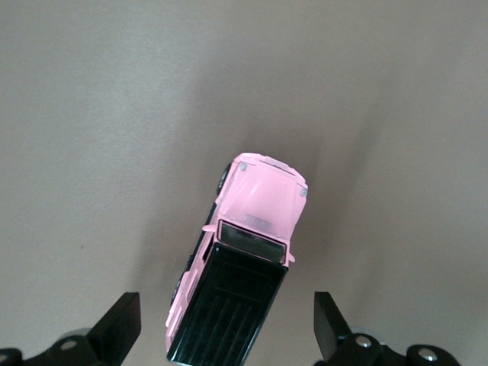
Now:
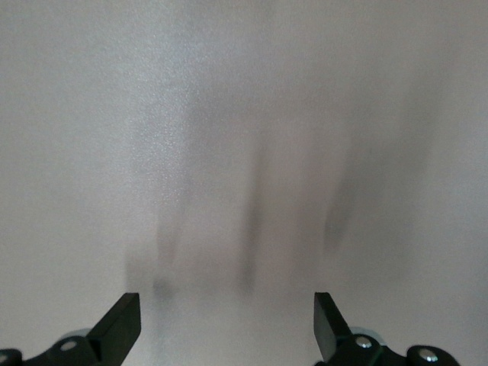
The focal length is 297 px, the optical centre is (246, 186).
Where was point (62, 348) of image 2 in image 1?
on the gripper
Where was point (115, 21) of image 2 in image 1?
[107, 295]
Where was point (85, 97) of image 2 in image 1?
hidden
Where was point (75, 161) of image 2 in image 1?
out of view
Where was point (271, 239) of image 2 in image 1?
out of view
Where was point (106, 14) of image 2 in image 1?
[101, 289]
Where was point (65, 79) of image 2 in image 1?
[55, 326]
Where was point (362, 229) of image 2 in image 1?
out of view
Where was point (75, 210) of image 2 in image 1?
out of view
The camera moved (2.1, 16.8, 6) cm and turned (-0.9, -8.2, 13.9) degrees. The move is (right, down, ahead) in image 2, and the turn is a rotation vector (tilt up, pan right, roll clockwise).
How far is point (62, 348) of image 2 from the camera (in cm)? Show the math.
In image 1: it moves with the camera, so can't triangulate
Depth ~ 10.1 cm
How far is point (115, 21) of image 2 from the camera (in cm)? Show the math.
In image 1: (107, 295)
Lens distortion: small
Corrected for the turn = (107, 295) rotated by (0.9, 8.2, -13.9) degrees = (184, 308)
Shift in y = 308 - 21 = 287 px
Pixels from centre = 308 - 186 = 122 px
Depth = (focal length * move down - pixels from centre * move ahead) / shift = (297 * 16.8 - 122 * 6) / 287 = (4989.6 - 732) / 287 = 4257.6 / 287 = 14.8 cm
